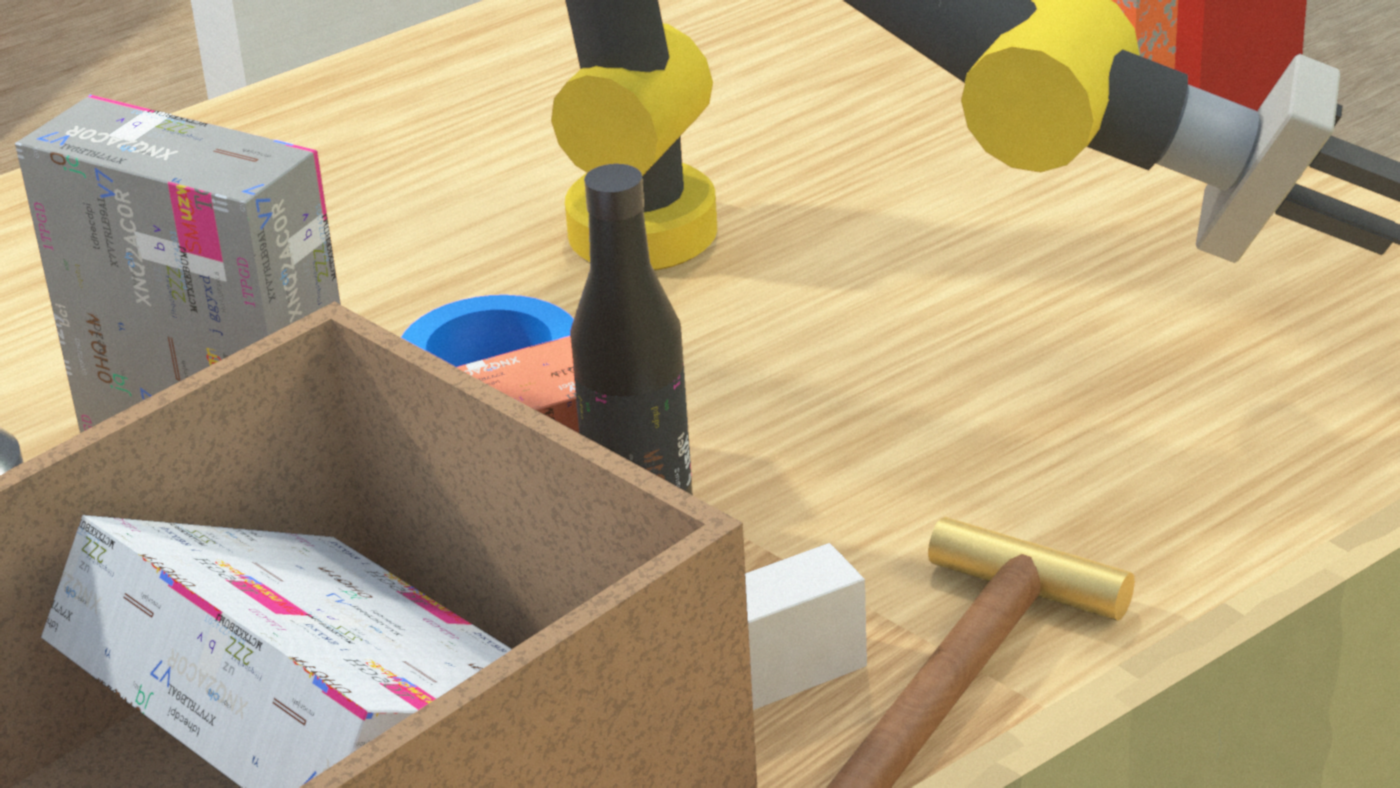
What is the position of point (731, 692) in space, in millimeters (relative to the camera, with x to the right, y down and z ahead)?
(15, 142, 1251)

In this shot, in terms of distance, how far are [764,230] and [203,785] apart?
0.612 meters

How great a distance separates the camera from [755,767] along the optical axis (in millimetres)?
1290

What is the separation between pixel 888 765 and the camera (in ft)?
4.219

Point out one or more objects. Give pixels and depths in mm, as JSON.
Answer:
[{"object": "bottle", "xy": [628, 337], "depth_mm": 1383}, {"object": "box", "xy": [256, 641], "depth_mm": 1190}]

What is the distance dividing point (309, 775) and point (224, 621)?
3.56 inches

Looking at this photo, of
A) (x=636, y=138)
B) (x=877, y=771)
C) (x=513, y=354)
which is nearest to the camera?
(x=877, y=771)

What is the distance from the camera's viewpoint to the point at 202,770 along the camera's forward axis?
133.7cm

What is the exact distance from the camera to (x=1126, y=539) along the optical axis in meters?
1.463

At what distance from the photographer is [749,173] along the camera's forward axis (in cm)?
183.4

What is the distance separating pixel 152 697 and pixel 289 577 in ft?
0.335

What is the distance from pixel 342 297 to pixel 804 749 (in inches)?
21.46

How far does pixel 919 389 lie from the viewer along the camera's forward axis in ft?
5.244

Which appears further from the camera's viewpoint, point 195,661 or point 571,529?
point 571,529

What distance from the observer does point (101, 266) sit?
4.829ft

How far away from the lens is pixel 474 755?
112.9 centimetres

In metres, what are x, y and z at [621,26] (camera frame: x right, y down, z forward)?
(-0.049, -0.231, 1.656)

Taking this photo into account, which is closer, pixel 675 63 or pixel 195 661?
pixel 195 661
